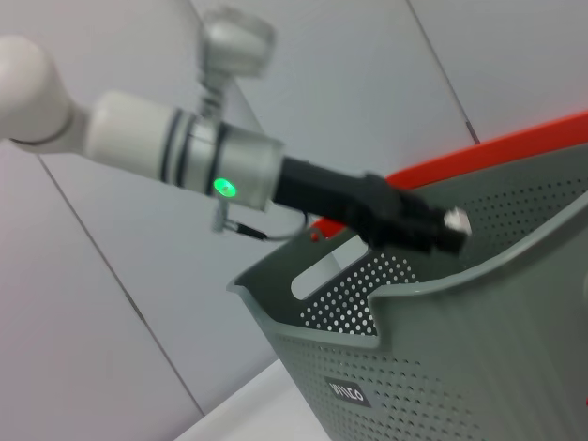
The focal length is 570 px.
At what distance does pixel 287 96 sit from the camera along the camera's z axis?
781 mm

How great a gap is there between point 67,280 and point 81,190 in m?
0.124

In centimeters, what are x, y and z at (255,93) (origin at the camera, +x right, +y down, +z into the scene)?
(-5.6, -18.7, 83.6)

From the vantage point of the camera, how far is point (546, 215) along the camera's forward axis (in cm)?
52.2

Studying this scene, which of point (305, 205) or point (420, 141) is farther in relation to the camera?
point (420, 141)

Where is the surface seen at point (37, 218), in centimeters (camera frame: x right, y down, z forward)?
(-34.7, -0.3, 77.8)

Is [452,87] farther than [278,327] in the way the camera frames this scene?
Yes

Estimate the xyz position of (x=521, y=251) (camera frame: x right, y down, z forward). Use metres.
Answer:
(0.107, 0.015, 0.268)

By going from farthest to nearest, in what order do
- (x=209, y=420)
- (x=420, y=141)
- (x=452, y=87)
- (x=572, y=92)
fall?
1. (x=209, y=420)
2. (x=420, y=141)
3. (x=452, y=87)
4. (x=572, y=92)

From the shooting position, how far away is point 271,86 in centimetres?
79.8

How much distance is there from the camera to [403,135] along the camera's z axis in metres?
0.644

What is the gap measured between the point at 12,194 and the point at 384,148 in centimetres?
49.3

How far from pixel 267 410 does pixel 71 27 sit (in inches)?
22.79

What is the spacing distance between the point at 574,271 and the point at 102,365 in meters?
0.683

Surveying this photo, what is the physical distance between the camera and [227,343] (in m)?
0.874

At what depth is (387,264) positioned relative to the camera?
0.659m

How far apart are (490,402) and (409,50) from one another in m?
0.388

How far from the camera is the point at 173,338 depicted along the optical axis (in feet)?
2.774

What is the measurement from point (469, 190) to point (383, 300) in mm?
314

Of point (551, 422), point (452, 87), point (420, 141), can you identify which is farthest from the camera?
point (420, 141)

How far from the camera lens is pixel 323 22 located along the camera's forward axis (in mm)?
660

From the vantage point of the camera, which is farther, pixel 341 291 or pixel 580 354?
pixel 341 291

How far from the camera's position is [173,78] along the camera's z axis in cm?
84.1
